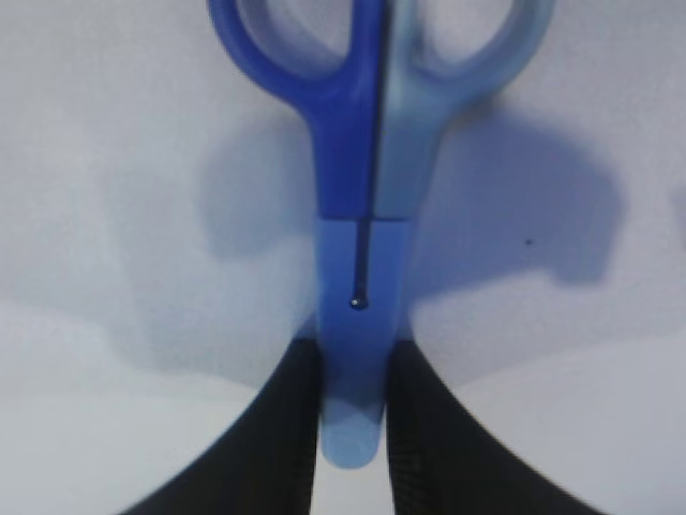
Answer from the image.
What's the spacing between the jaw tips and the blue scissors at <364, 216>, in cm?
4.5 cm
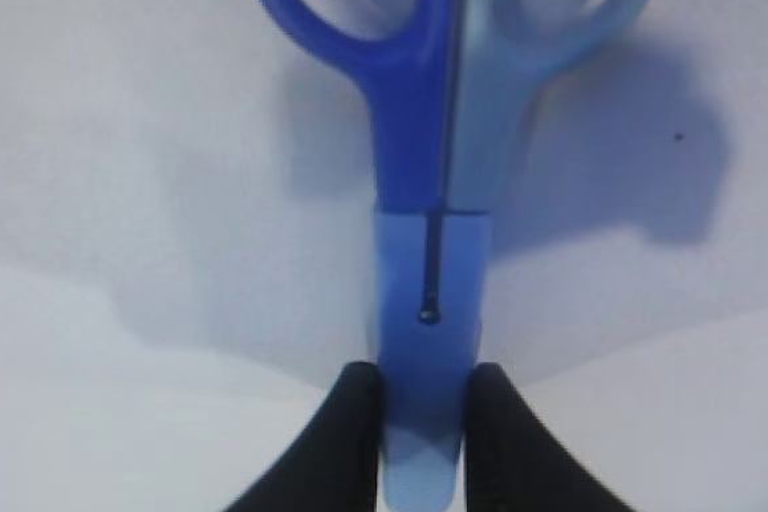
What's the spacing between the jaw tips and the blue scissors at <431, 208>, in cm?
4.4 cm
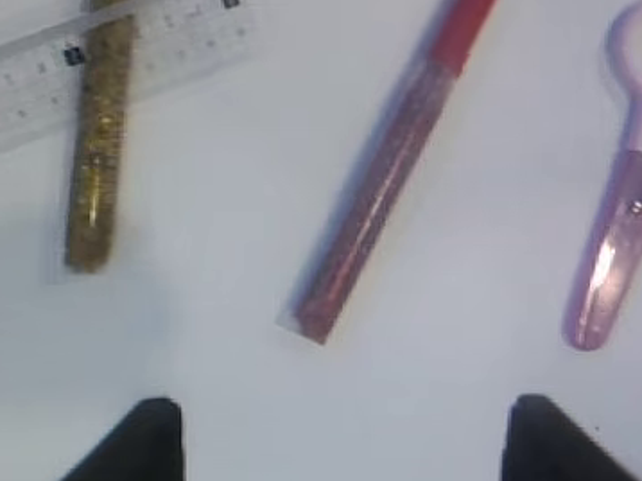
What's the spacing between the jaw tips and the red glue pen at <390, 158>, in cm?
17.1 cm
